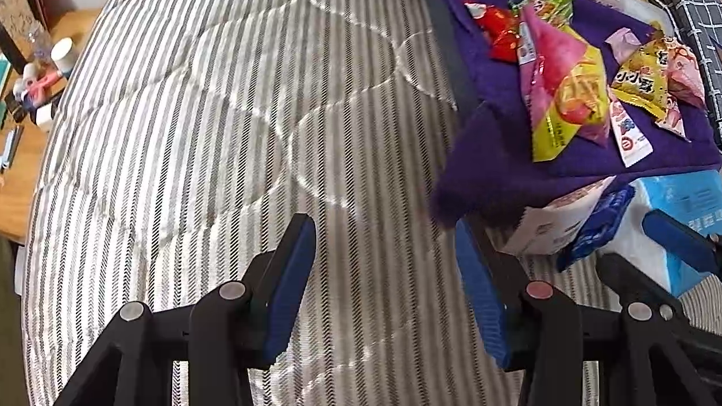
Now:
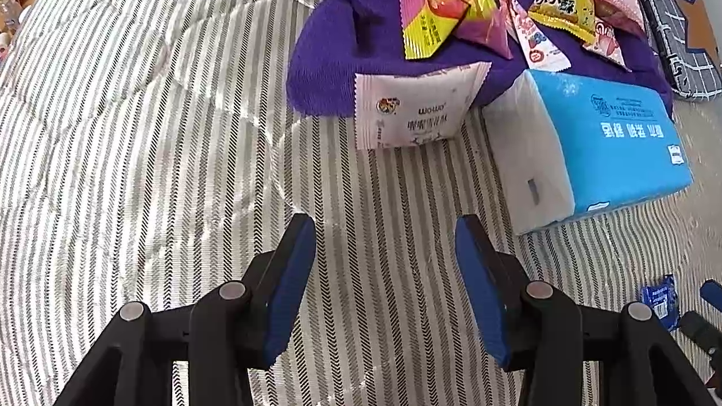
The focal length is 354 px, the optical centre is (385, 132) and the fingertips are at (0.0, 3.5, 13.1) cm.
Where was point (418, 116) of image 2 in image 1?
[563, 233]
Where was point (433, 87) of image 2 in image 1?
[580, 208]
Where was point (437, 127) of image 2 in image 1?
[571, 236]
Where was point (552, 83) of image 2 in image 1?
[658, 191]
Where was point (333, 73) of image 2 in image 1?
[489, 196]
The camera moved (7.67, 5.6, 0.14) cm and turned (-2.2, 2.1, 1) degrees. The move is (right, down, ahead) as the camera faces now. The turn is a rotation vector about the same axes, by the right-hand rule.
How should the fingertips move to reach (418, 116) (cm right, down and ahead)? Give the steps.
Same point in image 1: (563, 233)
Lens distortion: too large to triangulate
Depth ≈ 17.9 cm
Right of the camera = (x − centre x) × depth ÷ focal length = (418 − 385) × 17.9 ÷ 354 = 1.7 cm
Down from the camera = (y − centre y) × depth ÷ focal length = (116 − 132) × 17.9 ÷ 354 = -0.8 cm
From the fingertips = (right, down, depth) − fingertips = (1.7, -0.8, 17.9) − (0.0, 3.5, 13.1) = (1.7, -4.3, 4.8) cm
Would the fingertips close on that exact spot? no
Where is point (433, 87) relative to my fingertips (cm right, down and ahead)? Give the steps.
Same point in image 1: (580, 208)
Lens distortion: too large to triangulate
Depth ≈ 17.4 cm
Right of the camera = (x − centre x) × depth ÷ focal length = (433 − 385) × 17.4 ÷ 354 = 2.4 cm
Down from the camera = (y − centre y) × depth ÷ focal length = (87 − 132) × 17.4 ÷ 354 = -2.2 cm
From the fingertips = (right, down, depth) − fingertips = (2.4, -2.2, 17.4) − (0.0, 3.5, 13.1) = (2.4, -5.7, 4.3) cm
Would the fingertips close on that exact spot? no
